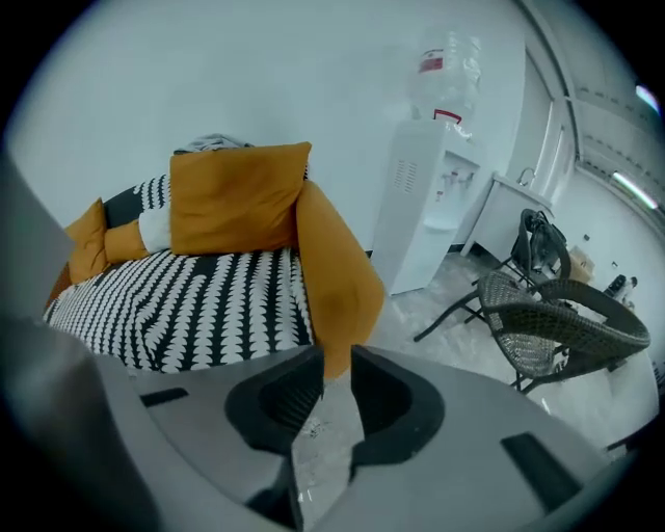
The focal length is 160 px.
**Question:** If I'm looking through this camera, how far away is the sofa at (333, 271), in millimetres? Roughly is fine.
**Answer:** 206 mm

**Question:** Which is nearer to us in this shot, the spot at (251, 179) or the spot at (380, 195)?
**Answer:** The spot at (251, 179)

**Question:** what is distance of the spot at (195, 186) to the camera
Use millimetres. Roughly is fine.
**Answer:** 359 mm

**Question:** Which is farther out, the spot at (457, 286) or the spot at (227, 283)?
**Answer:** The spot at (457, 286)

**Question:** Tell me how far into the scene the spot at (474, 217) sits, measured from the camera. Use millimetres. Roughly is fine.
**Answer:** 1072 mm

